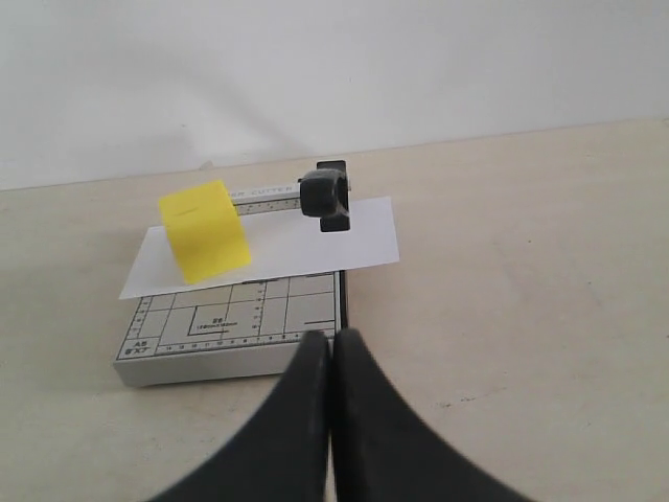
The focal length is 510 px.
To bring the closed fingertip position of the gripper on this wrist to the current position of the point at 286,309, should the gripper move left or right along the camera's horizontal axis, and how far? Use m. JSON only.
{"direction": "left", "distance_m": 0.037}

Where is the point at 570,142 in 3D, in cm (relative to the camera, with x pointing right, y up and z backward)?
(29.2, 10.6, -64.0)

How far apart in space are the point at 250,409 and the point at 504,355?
0.20 m

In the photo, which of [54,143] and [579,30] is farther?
[54,143]

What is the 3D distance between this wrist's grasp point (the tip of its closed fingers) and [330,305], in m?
0.30

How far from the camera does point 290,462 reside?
67 mm

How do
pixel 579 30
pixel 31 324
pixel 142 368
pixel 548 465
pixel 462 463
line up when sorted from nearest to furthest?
pixel 462 463, pixel 548 465, pixel 142 368, pixel 31 324, pixel 579 30

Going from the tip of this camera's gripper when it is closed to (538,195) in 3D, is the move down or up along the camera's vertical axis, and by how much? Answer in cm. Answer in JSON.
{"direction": "up", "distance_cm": 6.9}

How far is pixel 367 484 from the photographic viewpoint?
0.06 meters

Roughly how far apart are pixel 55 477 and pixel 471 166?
51.5 centimetres

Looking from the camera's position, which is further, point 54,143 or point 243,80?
point 54,143

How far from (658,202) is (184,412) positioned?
1.601ft

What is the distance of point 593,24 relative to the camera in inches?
23.10

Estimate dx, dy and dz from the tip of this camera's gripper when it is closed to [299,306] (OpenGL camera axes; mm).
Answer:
(-27, -32, -301)

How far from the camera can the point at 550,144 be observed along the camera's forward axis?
64.3 centimetres

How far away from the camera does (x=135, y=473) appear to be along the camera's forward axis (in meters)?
0.37

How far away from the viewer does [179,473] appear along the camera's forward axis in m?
0.36

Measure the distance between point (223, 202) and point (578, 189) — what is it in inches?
14.80

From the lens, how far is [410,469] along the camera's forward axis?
0.217 feet

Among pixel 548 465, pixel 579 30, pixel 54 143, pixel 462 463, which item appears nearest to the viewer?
pixel 462 463

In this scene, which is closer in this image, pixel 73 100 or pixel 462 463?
pixel 462 463

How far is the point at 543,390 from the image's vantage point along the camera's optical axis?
1.221ft

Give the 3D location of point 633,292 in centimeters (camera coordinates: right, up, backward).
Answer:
(25.1, -5.3, -43.4)

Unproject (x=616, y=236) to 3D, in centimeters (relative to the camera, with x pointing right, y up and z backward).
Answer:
(26.7, -0.7, -49.1)

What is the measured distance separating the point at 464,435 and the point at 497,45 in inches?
17.54

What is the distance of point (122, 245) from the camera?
0.60m

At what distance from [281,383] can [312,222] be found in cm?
42.4
